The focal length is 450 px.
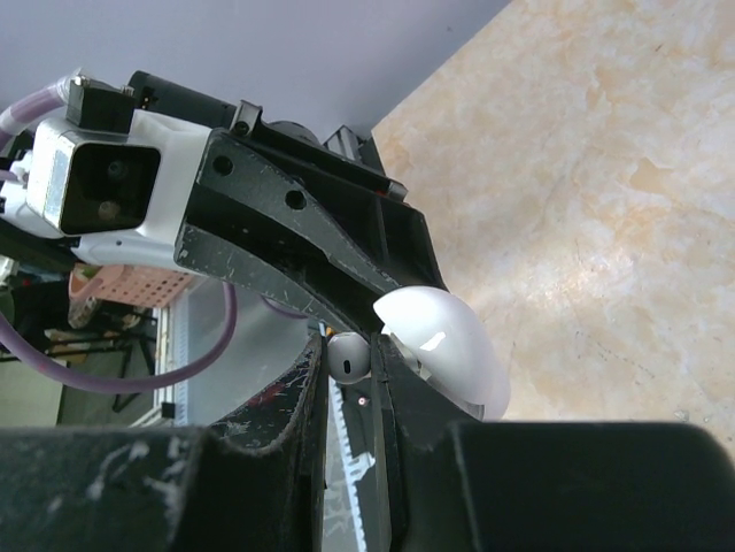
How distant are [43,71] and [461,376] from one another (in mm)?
692

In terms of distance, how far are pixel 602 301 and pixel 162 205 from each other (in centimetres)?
35.2

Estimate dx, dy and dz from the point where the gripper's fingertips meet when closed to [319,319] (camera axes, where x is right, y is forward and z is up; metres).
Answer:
(-0.016, 0.033, 0.004)

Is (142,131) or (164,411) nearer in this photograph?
(142,131)

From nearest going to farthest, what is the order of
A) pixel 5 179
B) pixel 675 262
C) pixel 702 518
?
pixel 702 518 < pixel 5 179 < pixel 675 262

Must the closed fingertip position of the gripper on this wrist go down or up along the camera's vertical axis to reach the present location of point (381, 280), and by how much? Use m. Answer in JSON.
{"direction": "up", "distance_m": 0.020}

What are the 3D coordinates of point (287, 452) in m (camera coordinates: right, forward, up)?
(-0.009, 0.050, -0.019)

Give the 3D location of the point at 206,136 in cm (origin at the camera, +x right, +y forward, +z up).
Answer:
(-7.0, 19.4, 6.2)

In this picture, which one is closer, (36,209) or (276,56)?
(36,209)

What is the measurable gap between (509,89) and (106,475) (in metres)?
0.58

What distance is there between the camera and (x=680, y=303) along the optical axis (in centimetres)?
34.7

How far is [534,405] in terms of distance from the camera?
399 mm

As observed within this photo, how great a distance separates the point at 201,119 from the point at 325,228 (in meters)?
0.12

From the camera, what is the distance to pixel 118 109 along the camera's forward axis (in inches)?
7.06

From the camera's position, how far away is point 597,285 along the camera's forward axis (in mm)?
394

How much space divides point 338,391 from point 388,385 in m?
0.47

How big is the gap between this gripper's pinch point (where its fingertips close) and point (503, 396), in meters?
0.05

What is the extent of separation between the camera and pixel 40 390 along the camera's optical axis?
10.614ft

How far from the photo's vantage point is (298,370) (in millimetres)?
107

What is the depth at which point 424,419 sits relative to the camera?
79mm

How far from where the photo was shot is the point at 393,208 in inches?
8.22

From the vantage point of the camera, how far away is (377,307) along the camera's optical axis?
14.4 cm

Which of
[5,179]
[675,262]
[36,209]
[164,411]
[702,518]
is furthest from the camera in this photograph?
[164,411]

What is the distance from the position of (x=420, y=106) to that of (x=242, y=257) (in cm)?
50.7

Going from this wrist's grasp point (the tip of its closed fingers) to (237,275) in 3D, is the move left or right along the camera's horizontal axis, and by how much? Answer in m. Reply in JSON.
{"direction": "left", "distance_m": 0.053}

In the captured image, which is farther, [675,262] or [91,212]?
[675,262]

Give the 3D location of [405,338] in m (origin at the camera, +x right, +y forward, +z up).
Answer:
(0.012, 0.137, -0.018)
